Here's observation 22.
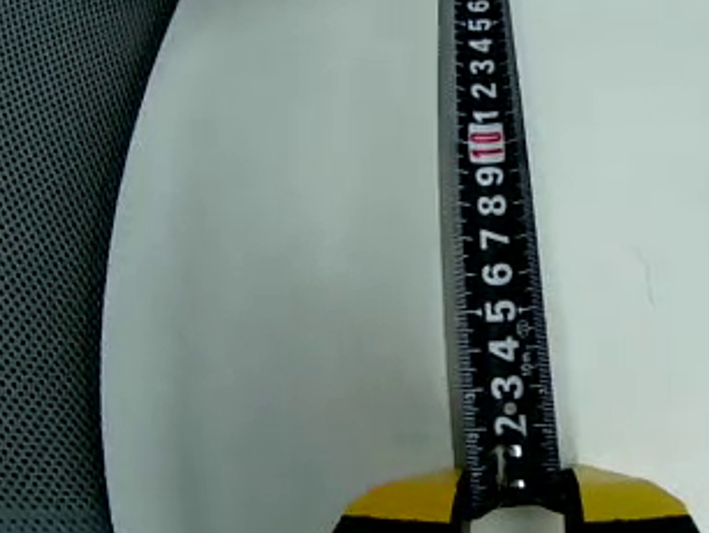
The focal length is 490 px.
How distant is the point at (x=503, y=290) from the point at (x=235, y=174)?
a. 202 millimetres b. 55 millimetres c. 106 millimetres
c. 106 millimetres
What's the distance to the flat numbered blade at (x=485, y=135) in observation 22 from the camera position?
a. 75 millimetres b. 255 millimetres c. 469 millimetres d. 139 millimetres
d. 139 millimetres
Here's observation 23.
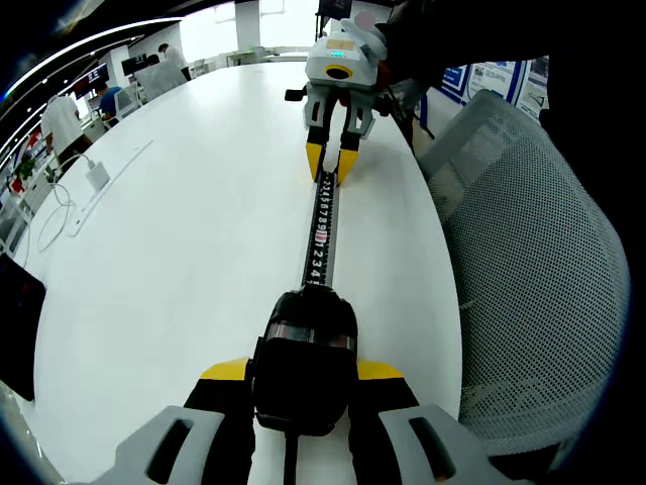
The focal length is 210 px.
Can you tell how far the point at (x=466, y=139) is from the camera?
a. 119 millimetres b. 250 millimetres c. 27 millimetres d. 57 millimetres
b. 250 millimetres
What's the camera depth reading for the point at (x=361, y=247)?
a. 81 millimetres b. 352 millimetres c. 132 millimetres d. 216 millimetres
d. 216 millimetres
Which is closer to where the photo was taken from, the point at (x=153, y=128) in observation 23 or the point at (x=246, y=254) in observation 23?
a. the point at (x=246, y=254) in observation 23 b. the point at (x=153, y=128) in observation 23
a. the point at (x=246, y=254) in observation 23
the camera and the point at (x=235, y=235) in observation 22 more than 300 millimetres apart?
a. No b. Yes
a. No
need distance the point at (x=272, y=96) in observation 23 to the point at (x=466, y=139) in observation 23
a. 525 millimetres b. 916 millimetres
a. 525 millimetres
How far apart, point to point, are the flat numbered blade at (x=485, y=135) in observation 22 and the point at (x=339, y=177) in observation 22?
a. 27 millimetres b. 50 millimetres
b. 50 millimetres
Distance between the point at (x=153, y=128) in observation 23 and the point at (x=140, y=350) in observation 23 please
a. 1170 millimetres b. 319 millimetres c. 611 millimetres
c. 611 millimetres
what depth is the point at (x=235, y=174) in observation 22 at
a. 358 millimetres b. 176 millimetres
b. 176 millimetres
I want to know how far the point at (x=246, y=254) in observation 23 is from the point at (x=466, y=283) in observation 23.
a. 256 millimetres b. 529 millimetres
a. 256 millimetres
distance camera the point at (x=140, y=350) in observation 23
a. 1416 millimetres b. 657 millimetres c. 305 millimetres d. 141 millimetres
d. 141 millimetres
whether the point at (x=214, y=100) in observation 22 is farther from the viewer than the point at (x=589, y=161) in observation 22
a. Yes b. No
a. Yes
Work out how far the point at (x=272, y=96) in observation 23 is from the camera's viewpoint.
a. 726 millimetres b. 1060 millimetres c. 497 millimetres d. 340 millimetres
c. 497 millimetres
